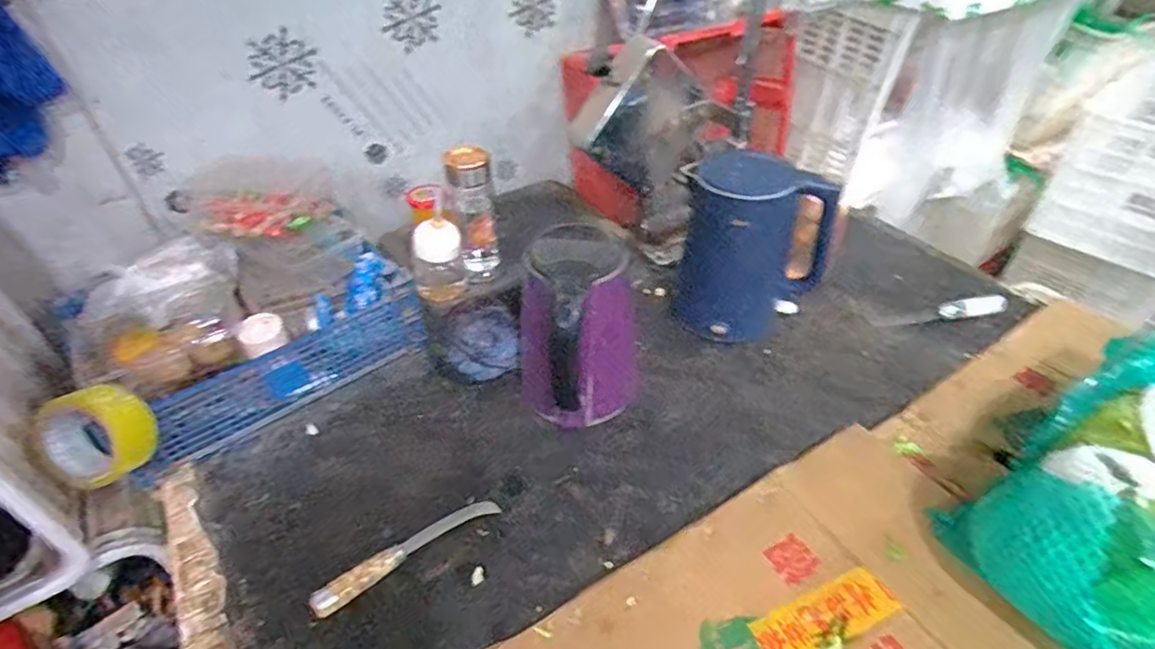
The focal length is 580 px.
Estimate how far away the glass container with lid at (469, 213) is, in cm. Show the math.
Edge pixels: (463, 145), (488, 280)
Physical size across the line of sight ≈ 20.2 cm
Apparent size = √((488 - 463)² + (280 - 145)²) = 137 px
Depth = focal length × physical size / apparent size = 580 × 20.2 / 137 = 85.5 cm
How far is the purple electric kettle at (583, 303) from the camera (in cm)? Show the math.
Edge pixels: (579, 222), (578, 428)
Physical size across the line of sight ≈ 25.7 cm
Apparent size = √((579 - 578)² + (428 - 222)²) = 206 px
Depth = focal length × physical size / apparent size = 580 × 25.7 / 206 = 72.4 cm
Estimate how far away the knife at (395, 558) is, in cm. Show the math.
Edge pixels: (310, 610), (491, 501)
Physical size across the line of sight ≈ 22.8 cm
Apparent size = √((491 - 310)² + (610 - 501)²) = 211 px
Depth = focal length × physical size / apparent size = 580 × 22.8 / 211 = 62.7 cm
